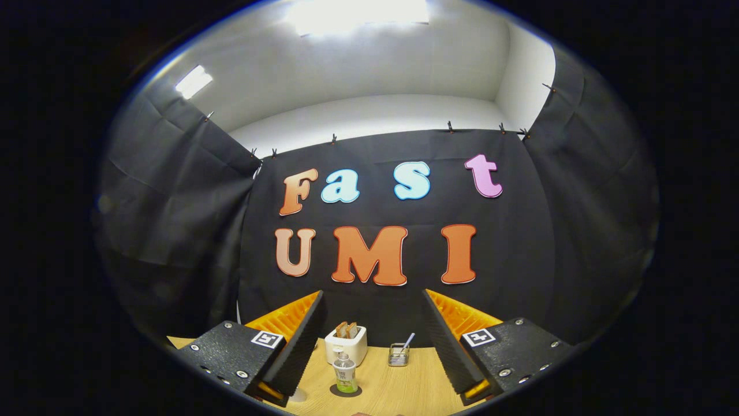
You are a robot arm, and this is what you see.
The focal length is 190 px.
Give me the range from the camera to the white toaster at [346, 345]. (Unit: cm) Roughly 46.6 centimeters.
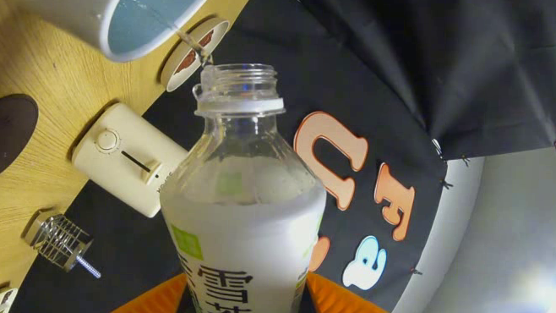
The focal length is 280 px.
Give me the range from the camera to the uncapped juice bottle at [242, 238]. (Unit: cm) Roughly 7.7 centimeters.
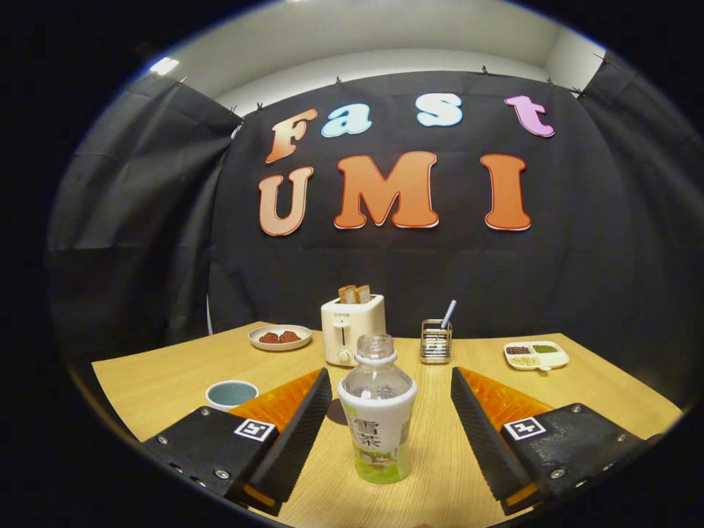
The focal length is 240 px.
Give me the range from the camera to the bottle at [378, 418]. (Unit: cm) Roughly 13.2 centimeters.
